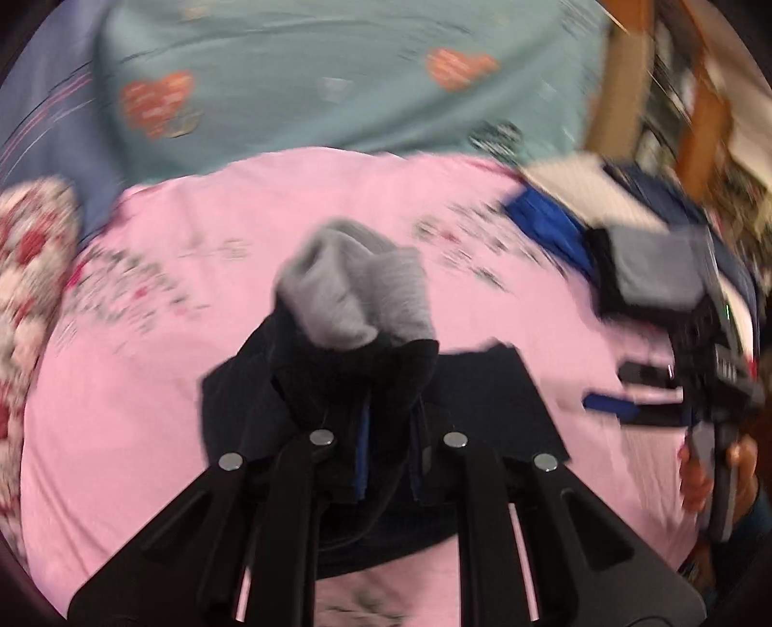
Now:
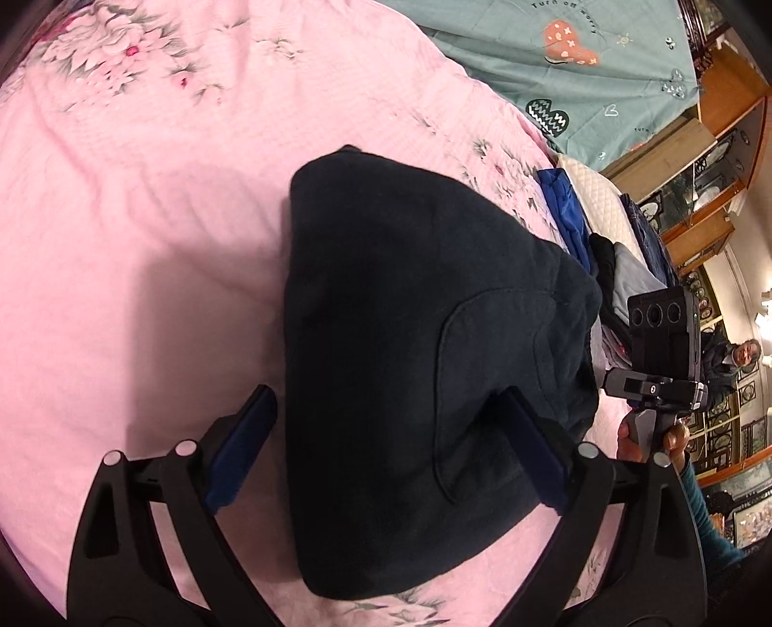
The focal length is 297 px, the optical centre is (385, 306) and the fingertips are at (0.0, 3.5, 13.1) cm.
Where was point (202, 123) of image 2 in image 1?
[201, 339]
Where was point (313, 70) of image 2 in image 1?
[259, 256]
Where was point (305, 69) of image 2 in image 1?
[253, 259]
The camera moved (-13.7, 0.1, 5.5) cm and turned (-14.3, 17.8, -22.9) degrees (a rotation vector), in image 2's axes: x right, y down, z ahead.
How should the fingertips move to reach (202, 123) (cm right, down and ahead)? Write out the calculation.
In image 1: (201, 339)
Lens distortion: large, but it has little effect on this depth
With the camera's turn undone = (201, 339) rotated by (14.3, -17.8, 22.9) degrees = (45, 139)
Disparity in x = 45 − 202 = -157 px
Pixels from centre = 45 − 385 = -340 px
Depth = (focal length × move right − pixels from centre × move ahead) ÷ disparity = (297 × (-13.7) − (-340) × 5.5) ÷ (-157) = (-4068.9 − (-1870)) ÷ (-157) = -2198.9 ÷ (-157) = 14.0 cm
Right of the camera ≈ -12.1 cm
Down from the camera ≈ -12.1 cm
Offset = (right, down, depth) − fingertips = (-12.1, -12.1, 14.0) − (0.0, 3.5, 13.1) = (-12.1, -15.6, 0.9) cm
Is that point where the fingertips would close? no
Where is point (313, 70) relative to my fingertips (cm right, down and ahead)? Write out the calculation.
In image 1: (259, 256)
Lens distortion: large, but it has little effect on this depth
With the camera's turn undone = (259, 256) rotated by (14.3, -17.8, 22.9) degrees = (168, 71)
Disparity in x = 168 − 313 = -145 px
Pixels from centre = 168 − 385 = -217 px
Depth = (focal length × move right − pixels from centre × move ahead) ÷ disparity = (297 × (-13.7) − (-217) × 5.5) ÷ (-145) = (-4068.9 − (-1193.5)) ÷ (-145) = -2875.4 ÷ (-145) = 19.8 cm
Right of the camera ≈ -6.5 cm
Down from the camera ≈ -21.2 cm
Offset = (right, down, depth) − fingertips = (-6.5, -21.2, 19.8) − (0.0, 3.5, 13.1) = (-6.5, -24.7, 6.7) cm
Is that point where the fingertips would close? no
